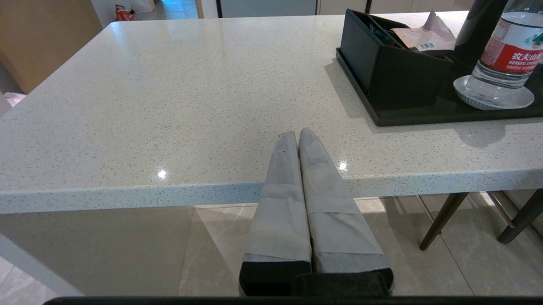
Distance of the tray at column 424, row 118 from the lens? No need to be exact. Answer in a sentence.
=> The scene depth at the tray at column 424, row 118 is 383 mm.
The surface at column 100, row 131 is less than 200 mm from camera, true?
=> nope
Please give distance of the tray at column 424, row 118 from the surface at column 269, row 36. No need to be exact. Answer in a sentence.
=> The direct distance between the tray at column 424, row 118 and the surface at column 269, row 36 works out to 405 mm.
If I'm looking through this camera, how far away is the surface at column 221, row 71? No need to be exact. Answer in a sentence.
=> Measured from the camera, the surface at column 221, row 71 is 513 mm away.
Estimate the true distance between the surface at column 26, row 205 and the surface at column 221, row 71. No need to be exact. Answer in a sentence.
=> A straight line from the surface at column 26, row 205 to the surface at column 221, row 71 would be 348 mm long.
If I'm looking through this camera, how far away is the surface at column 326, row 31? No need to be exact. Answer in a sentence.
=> The camera is separated from the surface at column 326, row 31 by 664 mm.
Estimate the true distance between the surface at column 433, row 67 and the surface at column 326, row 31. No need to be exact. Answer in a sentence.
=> The direct distance between the surface at column 433, row 67 and the surface at column 326, row 31 works out to 336 mm.
